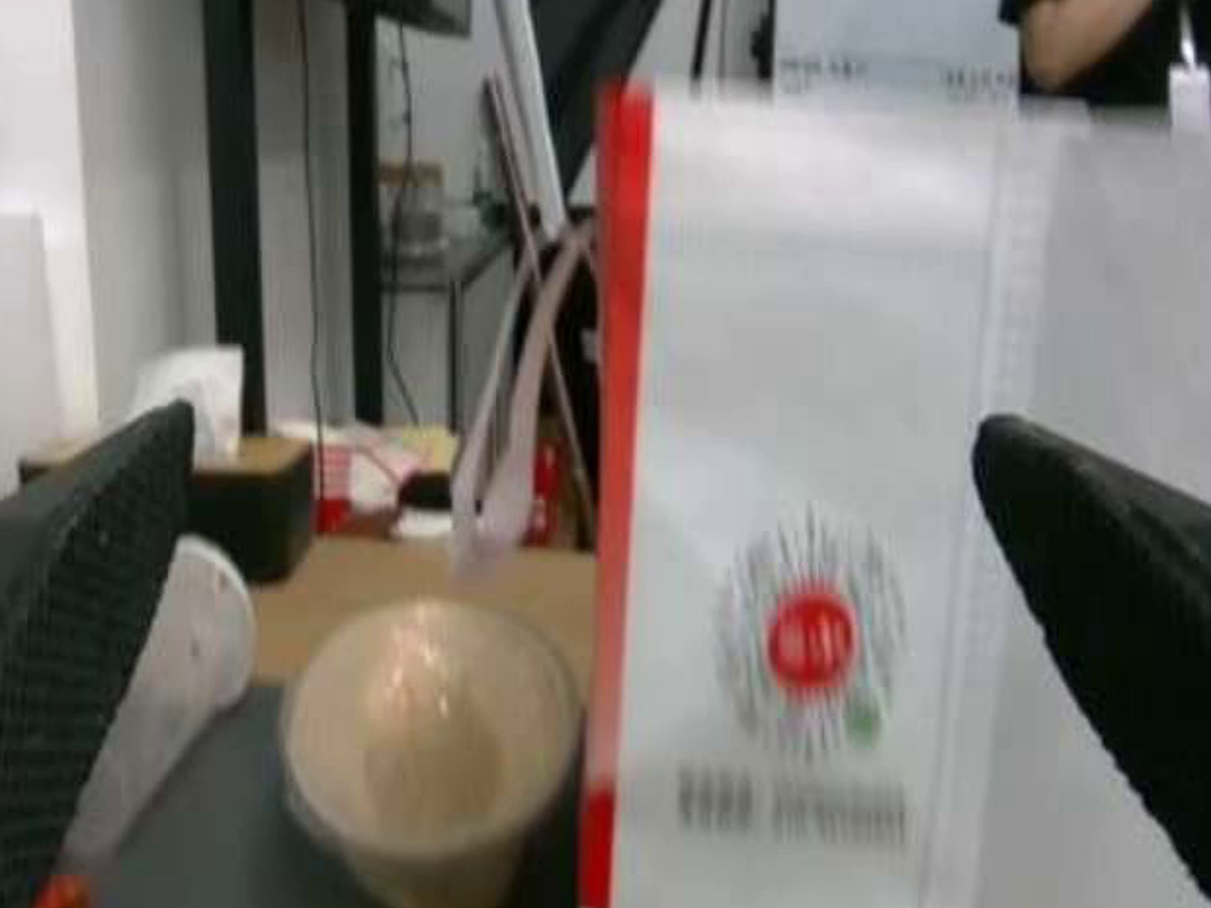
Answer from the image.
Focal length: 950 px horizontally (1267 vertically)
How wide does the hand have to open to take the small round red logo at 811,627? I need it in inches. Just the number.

0.8

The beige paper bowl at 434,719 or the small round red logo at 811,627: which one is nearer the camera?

small round red logo

